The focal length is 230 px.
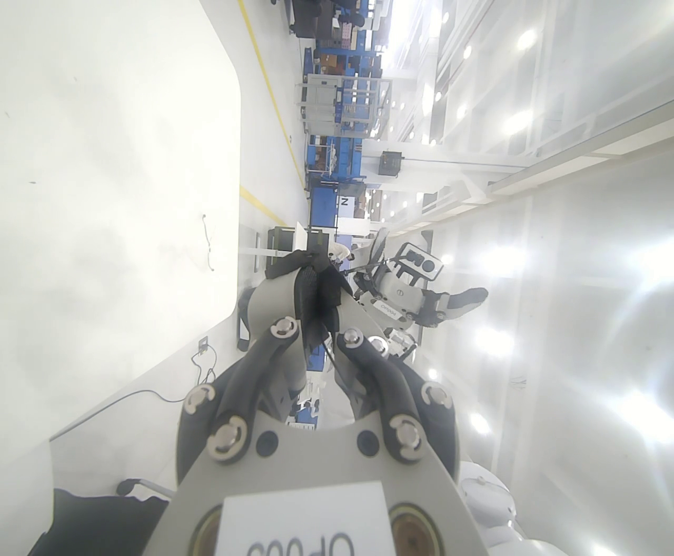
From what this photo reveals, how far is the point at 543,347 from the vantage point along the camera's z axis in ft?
12.323

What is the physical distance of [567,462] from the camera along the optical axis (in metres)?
3.346

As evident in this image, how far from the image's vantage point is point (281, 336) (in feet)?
0.302

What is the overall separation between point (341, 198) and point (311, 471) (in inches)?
260.84

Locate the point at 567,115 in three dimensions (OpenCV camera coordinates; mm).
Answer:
(3728, -2468, 3588)

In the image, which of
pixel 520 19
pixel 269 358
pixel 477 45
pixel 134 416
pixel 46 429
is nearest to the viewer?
pixel 269 358

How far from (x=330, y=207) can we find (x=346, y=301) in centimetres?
625.9

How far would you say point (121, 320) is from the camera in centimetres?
29.5

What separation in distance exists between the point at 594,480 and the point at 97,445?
5.374 metres

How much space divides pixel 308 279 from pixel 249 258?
8.516 ft

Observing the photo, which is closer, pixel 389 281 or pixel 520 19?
pixel 389 281

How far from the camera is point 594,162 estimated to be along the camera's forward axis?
351.9 centimetres

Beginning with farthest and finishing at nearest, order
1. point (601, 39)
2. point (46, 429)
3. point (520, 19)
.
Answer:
point (520, 19)
point (601, 39)
point (46, 429)

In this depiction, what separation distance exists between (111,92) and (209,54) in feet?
0.906

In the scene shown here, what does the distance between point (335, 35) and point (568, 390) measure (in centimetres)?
688.4

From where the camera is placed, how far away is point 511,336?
4.186 meters

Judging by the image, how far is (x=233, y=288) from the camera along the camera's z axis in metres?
0.635

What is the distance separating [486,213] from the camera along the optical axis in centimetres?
498.0

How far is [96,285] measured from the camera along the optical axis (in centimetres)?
26.0

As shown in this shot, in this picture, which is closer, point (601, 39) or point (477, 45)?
point (601, 39)

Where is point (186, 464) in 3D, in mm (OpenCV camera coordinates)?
(-36, 49, 62)

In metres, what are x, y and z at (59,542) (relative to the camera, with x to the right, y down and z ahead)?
(-0.636, 0.640, 0.563)

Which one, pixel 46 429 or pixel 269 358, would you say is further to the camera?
pixel 46 429
